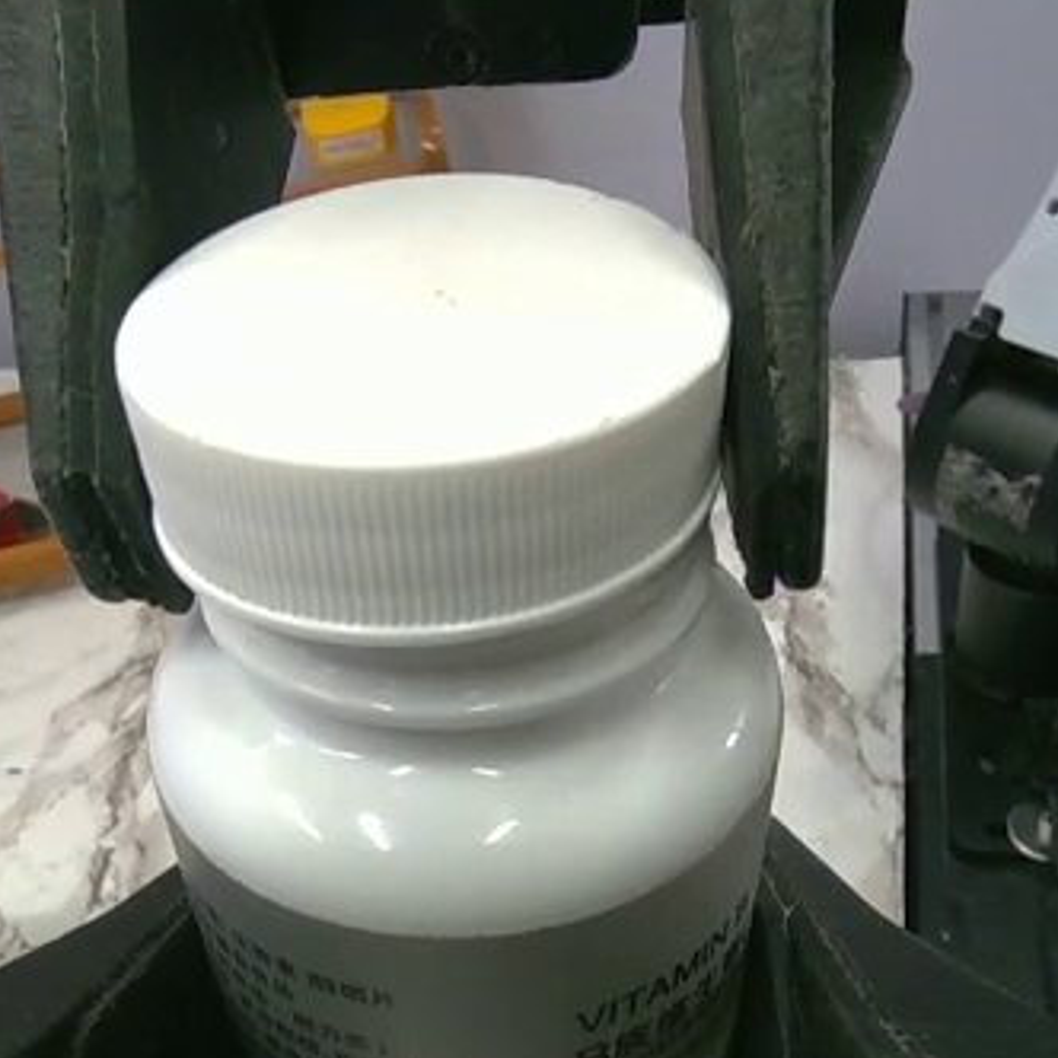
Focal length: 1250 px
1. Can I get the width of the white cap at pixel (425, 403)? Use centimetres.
Around 3 centimetres, I'd say.
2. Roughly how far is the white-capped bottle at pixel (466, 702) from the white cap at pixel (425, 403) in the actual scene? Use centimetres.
Somewhere around 2 centimetres.
